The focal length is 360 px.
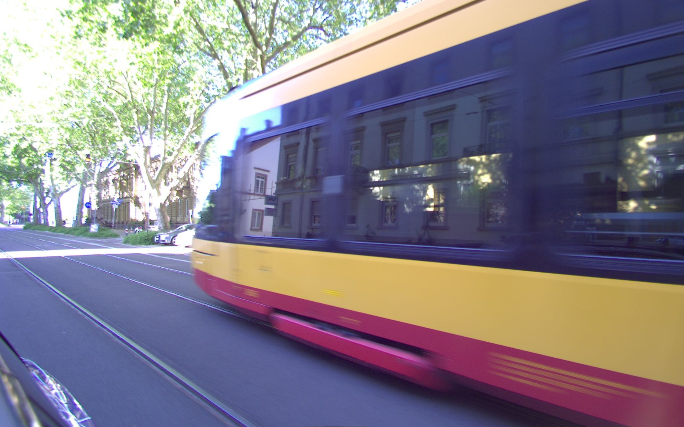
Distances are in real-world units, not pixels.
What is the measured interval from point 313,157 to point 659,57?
3.16 m

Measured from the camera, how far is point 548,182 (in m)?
4.45

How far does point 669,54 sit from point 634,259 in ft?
3.42

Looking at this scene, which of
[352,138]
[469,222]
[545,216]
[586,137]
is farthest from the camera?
[352,138]

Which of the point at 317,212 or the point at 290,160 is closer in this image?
the point at 290,160

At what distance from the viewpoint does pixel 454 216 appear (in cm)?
261

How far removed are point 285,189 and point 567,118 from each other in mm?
3271

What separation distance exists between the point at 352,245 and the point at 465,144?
1269 mm

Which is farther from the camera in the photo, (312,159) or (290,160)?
(312,159)

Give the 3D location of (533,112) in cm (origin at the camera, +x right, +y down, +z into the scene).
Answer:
(227, -112, 410)

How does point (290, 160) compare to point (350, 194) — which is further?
point (290, 160)

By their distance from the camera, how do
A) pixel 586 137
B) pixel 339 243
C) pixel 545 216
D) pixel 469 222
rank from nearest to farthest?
1. pixel 545 216
2. pixel 469 222
3. pixel 339 243
4. pixel 586 137

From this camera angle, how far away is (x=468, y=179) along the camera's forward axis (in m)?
2.54

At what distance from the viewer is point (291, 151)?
3.88m

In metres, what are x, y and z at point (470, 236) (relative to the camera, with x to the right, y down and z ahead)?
(0.96, 0.17, 2.56)

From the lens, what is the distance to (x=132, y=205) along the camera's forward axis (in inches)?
2278

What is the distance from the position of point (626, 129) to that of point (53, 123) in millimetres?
37847

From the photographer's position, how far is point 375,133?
17.6 feet

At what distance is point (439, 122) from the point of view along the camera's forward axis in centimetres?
471

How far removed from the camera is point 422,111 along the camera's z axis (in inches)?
110

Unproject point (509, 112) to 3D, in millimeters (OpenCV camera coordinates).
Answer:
(2041, -1144, 4195)

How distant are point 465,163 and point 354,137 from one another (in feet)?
8.77

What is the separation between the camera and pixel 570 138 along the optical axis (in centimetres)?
419
